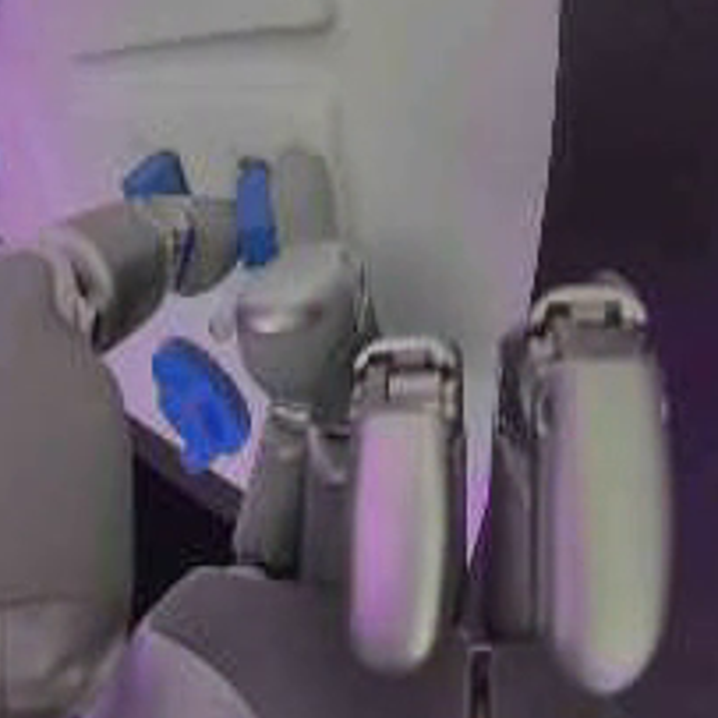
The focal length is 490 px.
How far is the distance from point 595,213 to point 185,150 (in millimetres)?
119

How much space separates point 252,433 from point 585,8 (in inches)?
7.95

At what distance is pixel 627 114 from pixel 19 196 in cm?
28.8

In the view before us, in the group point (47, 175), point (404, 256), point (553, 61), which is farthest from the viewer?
point (47, 175)

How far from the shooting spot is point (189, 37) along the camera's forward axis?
0.112 meters

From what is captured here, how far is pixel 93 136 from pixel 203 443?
0.138 metres

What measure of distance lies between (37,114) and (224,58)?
0.398 feet

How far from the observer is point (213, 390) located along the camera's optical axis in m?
0.216

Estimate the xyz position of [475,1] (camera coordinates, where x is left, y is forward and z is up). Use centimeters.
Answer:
(-2.8, 9.2, 5.9)

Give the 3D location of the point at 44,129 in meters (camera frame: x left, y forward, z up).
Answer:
(0.141, 0.175, 0.085)

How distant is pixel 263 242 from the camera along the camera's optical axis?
0.406ft

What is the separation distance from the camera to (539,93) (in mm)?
100

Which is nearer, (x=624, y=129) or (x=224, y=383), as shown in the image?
(x=624, y=129)

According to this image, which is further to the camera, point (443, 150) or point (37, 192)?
point (37, 192)

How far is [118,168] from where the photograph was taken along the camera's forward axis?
6.41 inches

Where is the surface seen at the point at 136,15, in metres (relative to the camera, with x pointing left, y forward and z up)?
(0.061, 0.114, 0.081)

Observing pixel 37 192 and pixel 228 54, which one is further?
pixel 37 192

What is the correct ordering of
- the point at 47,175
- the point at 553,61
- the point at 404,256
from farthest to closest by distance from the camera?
the point at 47,175 > the point at 404,256 > the point at 553,61

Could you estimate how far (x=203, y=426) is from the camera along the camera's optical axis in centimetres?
23.2

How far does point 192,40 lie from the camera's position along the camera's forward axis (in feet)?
0.395

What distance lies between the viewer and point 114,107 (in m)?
0.145

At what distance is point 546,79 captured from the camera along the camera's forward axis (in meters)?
0.097

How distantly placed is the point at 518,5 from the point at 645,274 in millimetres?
62
